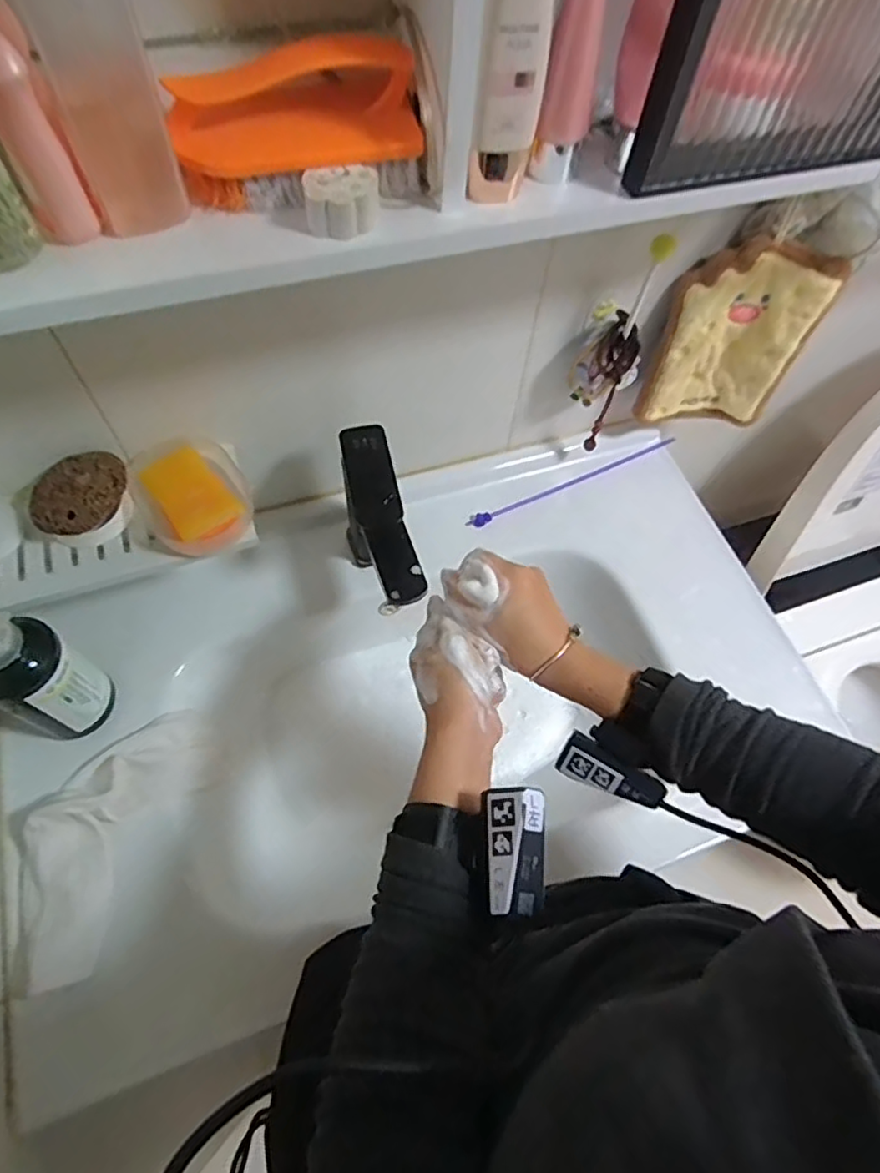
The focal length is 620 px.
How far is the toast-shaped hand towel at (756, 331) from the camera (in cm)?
65.0
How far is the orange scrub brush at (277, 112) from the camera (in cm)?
34.2
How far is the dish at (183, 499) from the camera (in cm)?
55.6
